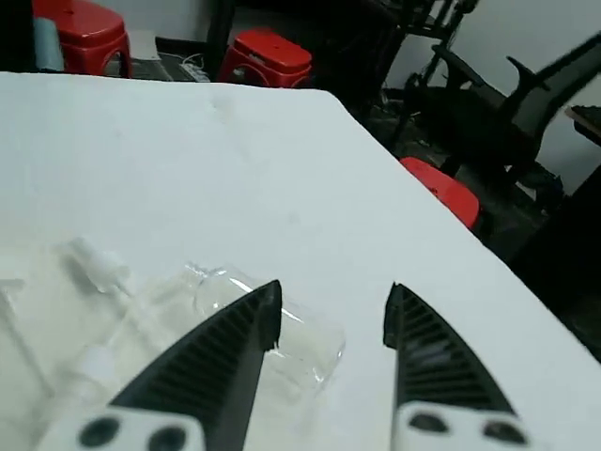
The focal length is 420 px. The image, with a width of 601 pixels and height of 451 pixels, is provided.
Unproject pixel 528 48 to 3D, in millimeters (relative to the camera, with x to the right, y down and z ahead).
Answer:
(1146, -922, 2208)

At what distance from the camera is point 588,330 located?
1.388 metres

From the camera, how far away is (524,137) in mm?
1486

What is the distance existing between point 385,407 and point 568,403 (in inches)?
6.83

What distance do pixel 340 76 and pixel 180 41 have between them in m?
0.787

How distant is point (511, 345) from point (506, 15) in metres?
2.386

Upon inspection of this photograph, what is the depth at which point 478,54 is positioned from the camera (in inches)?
93.33

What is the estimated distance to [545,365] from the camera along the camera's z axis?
36.5 centimetres

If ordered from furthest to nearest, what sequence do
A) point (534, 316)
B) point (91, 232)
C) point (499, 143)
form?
point (499, 143)
point (534, 316)
point (91, 232)

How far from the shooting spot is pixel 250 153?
43.5 cm

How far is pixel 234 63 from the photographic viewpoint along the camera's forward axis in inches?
69.22

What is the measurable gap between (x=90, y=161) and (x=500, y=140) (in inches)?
57.68

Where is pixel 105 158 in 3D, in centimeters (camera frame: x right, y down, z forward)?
(-16.9, -5.6, 35.5)

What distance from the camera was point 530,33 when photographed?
2.181 m

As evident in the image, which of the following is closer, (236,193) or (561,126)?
(236,193)

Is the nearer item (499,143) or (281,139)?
(281,139)

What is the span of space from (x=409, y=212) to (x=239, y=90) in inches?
10.31

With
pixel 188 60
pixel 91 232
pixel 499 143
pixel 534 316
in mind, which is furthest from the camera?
pixel 188 60

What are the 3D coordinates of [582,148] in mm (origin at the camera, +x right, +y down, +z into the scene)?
(1360, -381, 2103)

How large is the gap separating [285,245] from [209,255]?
0.214 ft

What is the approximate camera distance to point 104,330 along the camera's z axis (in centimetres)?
25.5

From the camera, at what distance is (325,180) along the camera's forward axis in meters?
0.444

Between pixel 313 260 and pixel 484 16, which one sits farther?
pixel 484 16
